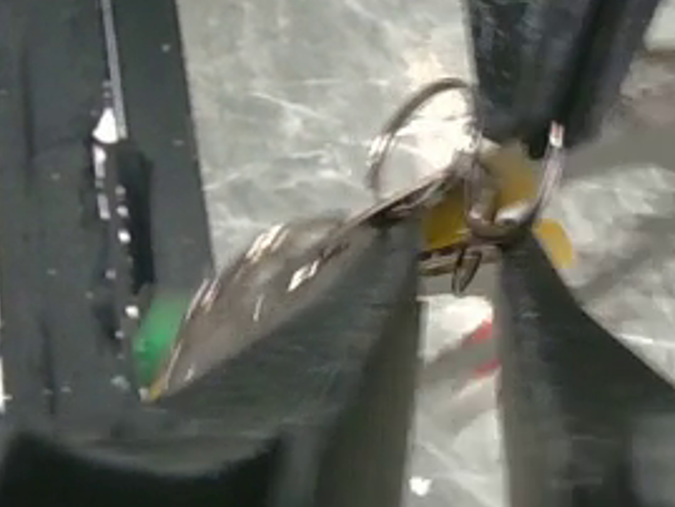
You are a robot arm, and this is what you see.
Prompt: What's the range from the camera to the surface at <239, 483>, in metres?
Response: 0.052 metres

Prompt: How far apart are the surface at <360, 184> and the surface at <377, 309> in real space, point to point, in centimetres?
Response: 39.6 centimetres

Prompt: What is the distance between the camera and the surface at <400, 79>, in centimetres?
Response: 52.2 centimetres

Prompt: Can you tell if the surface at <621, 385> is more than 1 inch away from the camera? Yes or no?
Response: Yes

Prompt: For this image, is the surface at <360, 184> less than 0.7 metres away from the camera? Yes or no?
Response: Yes

